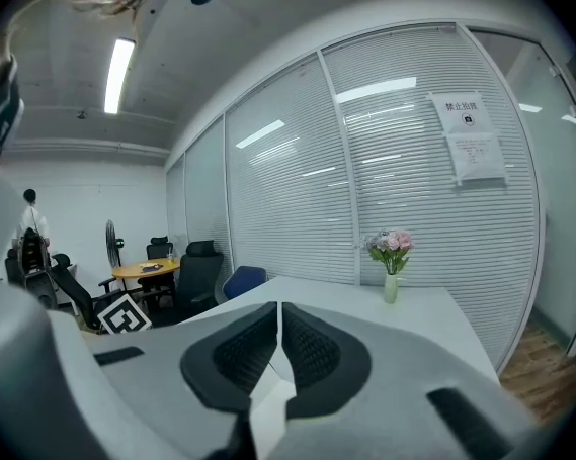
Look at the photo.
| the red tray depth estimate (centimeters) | not in view |
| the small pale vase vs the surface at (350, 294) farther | surface at (350, 294) |
